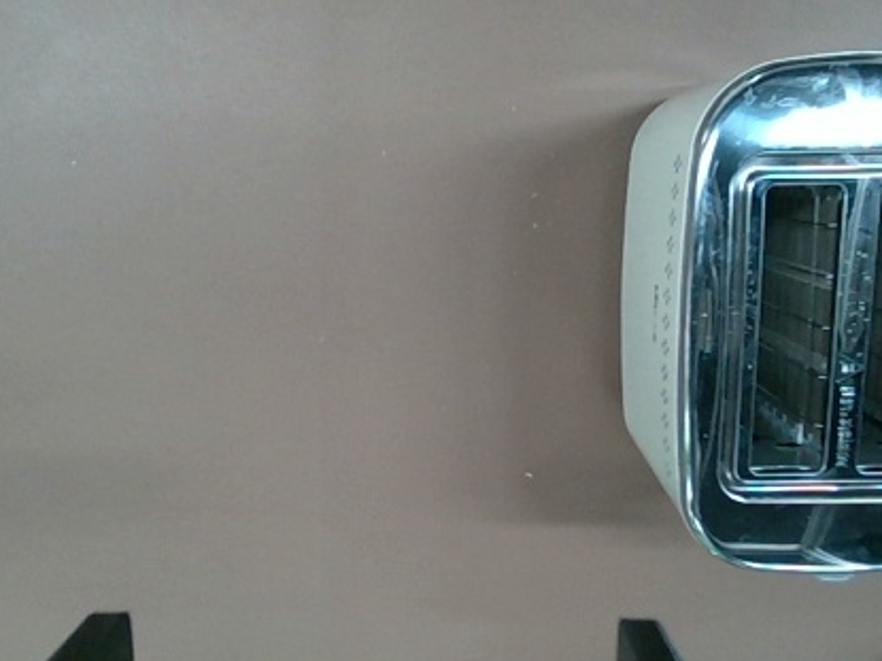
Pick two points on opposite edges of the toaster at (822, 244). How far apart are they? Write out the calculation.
Physical span ≈ 24.9 cm
Edge pixels: (805, 569), (832, 56)
Span in pixels = √((832 - 805)² + (569 - 56)²) = 514 px
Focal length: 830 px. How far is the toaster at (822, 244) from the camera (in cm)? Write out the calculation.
Distance = focal length · physical span / span in pixels = 830 · 24.9 / 514 = 40.2 cm
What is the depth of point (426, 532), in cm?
60.4
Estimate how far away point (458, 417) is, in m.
0.587
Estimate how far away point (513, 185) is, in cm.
55.6
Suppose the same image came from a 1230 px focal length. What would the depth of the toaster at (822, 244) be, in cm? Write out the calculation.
Distance = focal length · physical span / span in pixels = 1230 · 24.9 / 514 = 59.6 cm
